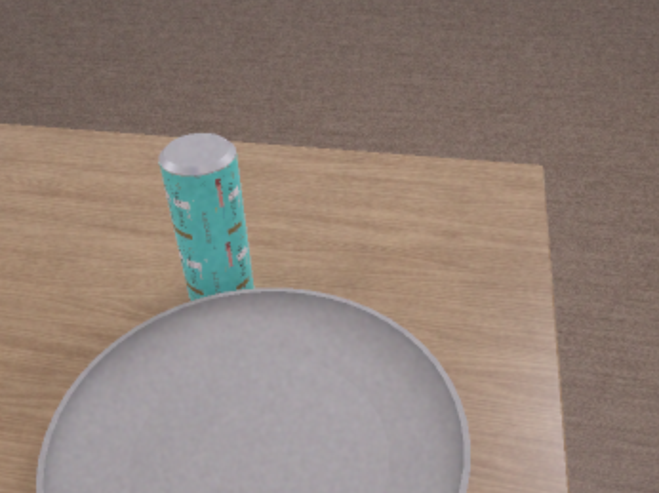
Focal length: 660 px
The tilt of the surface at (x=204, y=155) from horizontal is 1 deg.
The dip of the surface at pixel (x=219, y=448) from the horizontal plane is 0 deg.
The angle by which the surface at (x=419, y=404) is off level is 24 deg.
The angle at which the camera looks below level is 38 deg.
